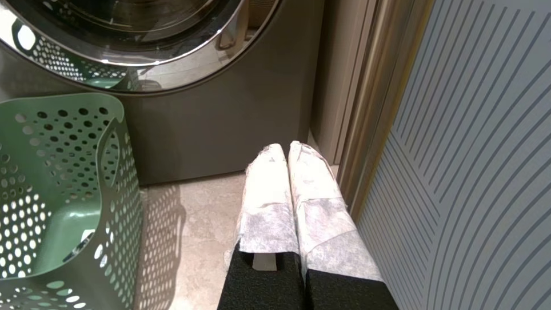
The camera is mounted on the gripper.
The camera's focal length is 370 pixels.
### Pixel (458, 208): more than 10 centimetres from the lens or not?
Yes

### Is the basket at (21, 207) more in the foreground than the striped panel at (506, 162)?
No

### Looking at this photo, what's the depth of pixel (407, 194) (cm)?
43.7 centimetres

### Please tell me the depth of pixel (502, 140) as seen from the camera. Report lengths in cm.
28.8 centimetres

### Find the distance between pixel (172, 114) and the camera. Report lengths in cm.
76.6 centimetres

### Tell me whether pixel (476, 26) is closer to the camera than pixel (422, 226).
Yes

